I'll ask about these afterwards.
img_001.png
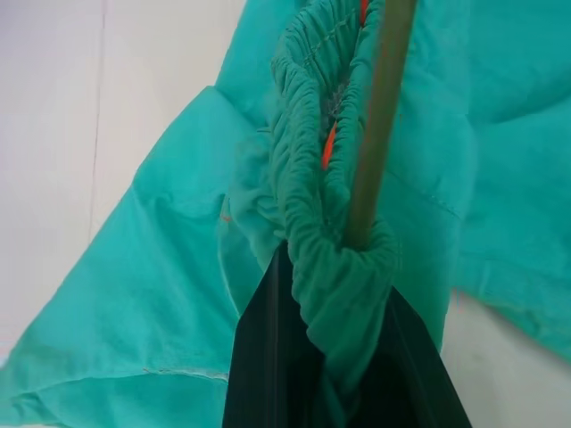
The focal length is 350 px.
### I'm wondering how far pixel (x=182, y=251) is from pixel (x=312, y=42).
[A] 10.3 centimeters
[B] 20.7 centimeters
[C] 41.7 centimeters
[A]

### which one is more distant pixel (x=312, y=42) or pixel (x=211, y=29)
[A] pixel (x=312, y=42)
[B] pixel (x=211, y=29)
[B]

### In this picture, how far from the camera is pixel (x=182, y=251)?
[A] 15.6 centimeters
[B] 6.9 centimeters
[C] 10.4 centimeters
[A]

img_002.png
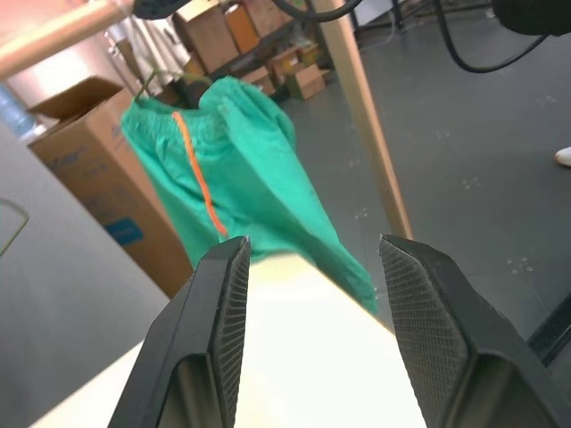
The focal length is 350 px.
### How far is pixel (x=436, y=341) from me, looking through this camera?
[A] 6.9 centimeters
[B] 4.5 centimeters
[A]

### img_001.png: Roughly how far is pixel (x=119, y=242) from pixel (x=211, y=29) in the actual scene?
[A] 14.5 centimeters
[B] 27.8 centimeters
[A]

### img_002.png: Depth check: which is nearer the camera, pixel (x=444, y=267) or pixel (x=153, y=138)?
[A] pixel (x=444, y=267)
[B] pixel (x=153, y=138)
[A]

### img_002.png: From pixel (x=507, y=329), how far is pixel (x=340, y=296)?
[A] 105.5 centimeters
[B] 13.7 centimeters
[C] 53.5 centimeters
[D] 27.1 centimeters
[D]

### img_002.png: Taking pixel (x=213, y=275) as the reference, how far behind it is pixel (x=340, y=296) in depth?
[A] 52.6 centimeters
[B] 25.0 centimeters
[B]

